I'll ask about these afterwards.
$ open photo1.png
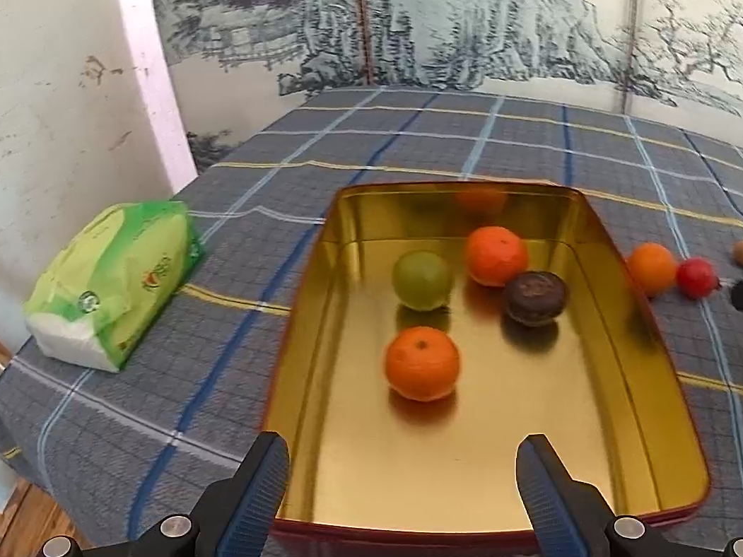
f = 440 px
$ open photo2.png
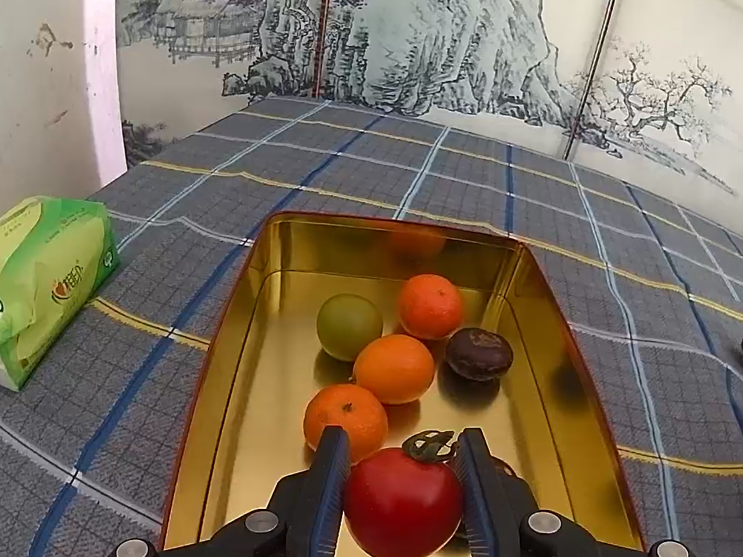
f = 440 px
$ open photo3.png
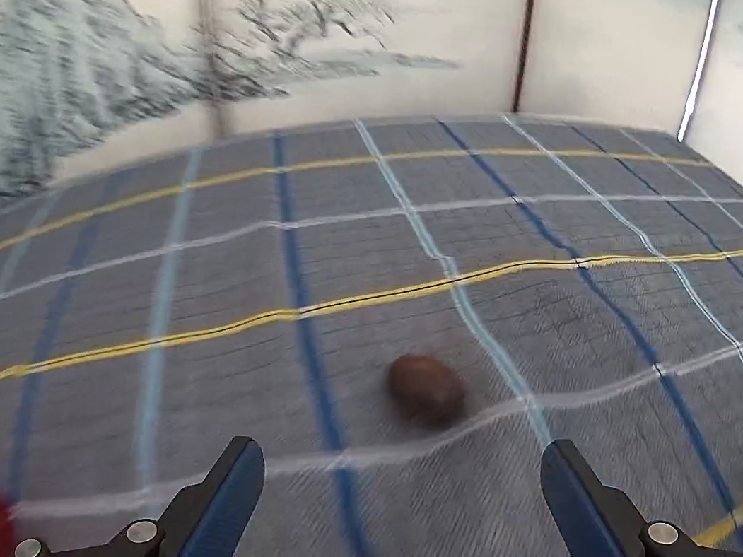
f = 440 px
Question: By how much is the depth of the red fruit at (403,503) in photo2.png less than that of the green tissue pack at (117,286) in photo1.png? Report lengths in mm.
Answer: 146 millimeters.

